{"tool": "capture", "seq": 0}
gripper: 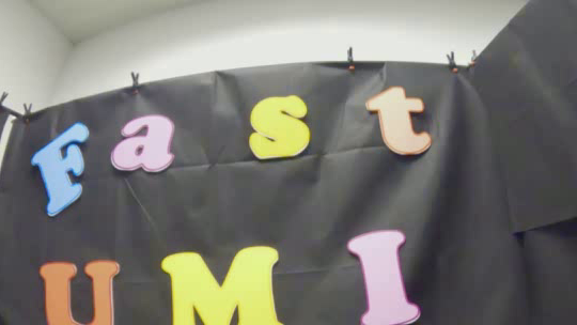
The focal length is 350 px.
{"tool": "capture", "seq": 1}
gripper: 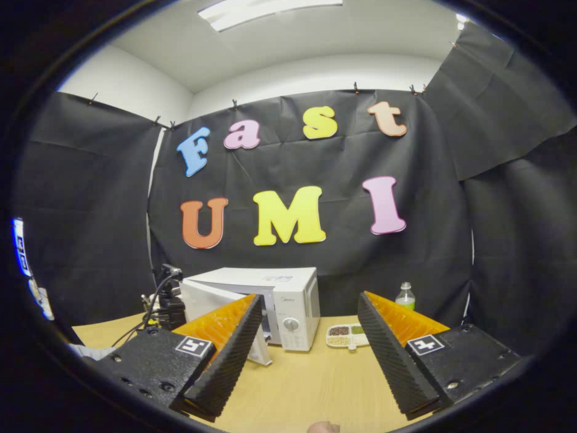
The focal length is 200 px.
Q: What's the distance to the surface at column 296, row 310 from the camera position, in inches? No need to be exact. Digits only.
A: 18
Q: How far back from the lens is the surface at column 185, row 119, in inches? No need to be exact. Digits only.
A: 64
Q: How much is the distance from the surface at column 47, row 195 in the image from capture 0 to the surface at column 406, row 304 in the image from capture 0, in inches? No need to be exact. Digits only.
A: 48
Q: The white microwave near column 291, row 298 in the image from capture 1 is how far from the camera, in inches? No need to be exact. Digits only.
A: 18
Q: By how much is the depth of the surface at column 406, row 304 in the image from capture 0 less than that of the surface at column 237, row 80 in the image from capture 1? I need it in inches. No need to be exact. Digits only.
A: 29
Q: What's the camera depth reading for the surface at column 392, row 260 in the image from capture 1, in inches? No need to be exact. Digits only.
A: 30
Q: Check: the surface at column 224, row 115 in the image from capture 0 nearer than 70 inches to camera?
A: yes
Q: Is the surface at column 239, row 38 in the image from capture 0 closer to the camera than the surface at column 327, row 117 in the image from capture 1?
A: no
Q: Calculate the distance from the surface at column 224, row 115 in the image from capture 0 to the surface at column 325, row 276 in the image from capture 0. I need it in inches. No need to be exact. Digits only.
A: 26
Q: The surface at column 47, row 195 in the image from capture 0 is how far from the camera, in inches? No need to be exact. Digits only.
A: 39
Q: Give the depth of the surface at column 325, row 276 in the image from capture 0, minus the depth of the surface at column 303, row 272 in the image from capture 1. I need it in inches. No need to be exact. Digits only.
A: 8
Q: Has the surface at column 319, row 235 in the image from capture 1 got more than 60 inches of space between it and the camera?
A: no
